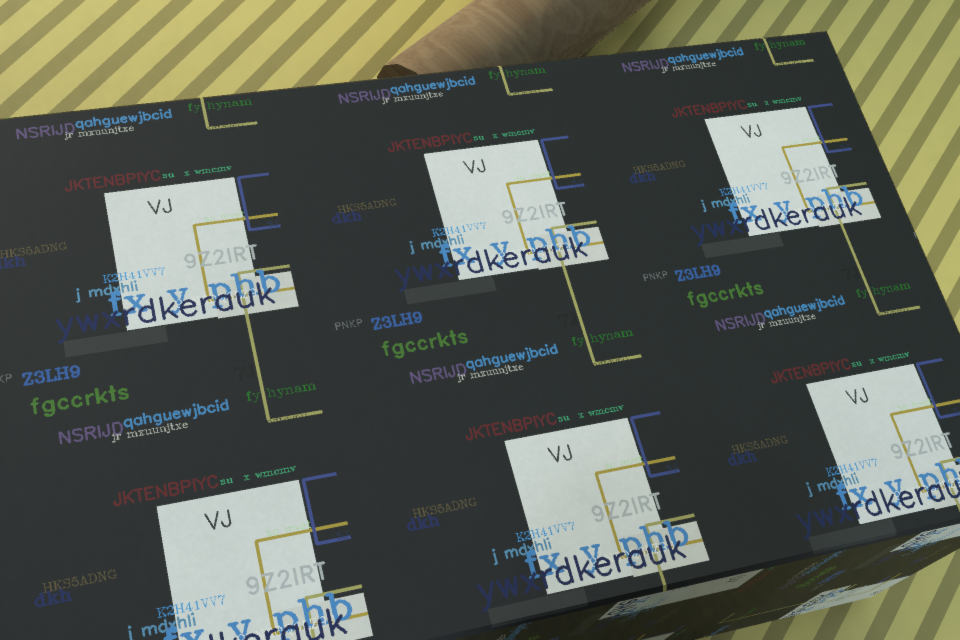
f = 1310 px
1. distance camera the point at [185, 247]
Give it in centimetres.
21 cm
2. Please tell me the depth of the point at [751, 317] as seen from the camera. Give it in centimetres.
22 cm
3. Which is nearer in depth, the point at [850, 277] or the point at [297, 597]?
the point at [297, 597]
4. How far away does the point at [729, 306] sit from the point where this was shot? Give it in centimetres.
22 cm
